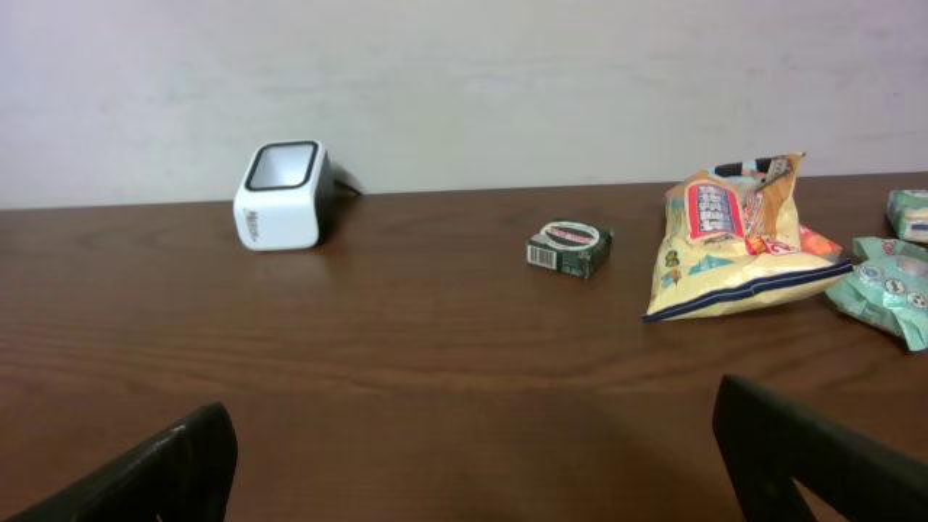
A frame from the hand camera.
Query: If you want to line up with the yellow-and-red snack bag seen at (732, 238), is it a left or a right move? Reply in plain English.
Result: Right, that's it.
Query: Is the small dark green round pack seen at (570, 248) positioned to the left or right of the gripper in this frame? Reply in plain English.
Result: Easy: right.
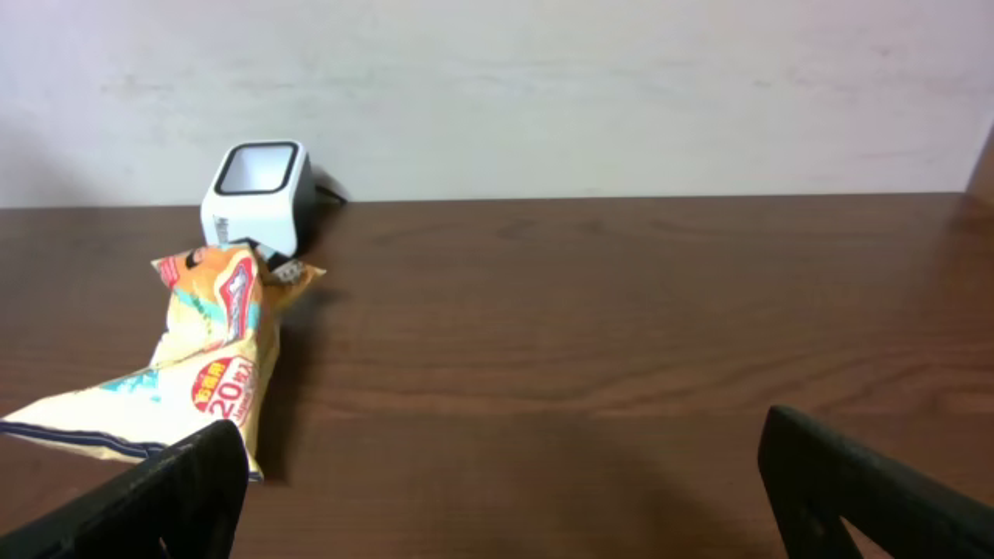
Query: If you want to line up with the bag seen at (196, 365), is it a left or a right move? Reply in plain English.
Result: Left, that's it.
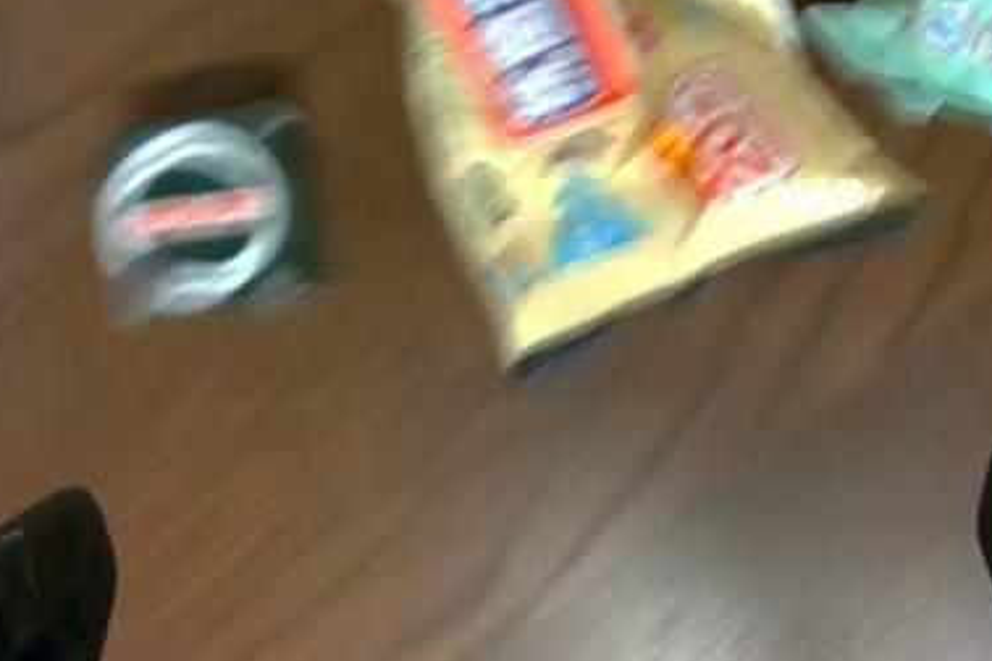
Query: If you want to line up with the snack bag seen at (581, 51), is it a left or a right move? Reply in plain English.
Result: Right, that's it.
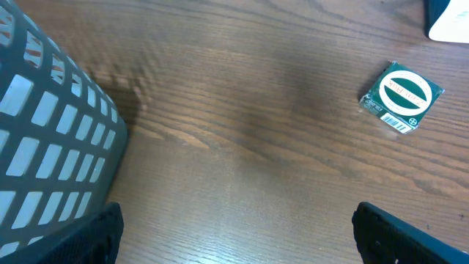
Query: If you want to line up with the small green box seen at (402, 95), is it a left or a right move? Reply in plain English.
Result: Right, that's it.
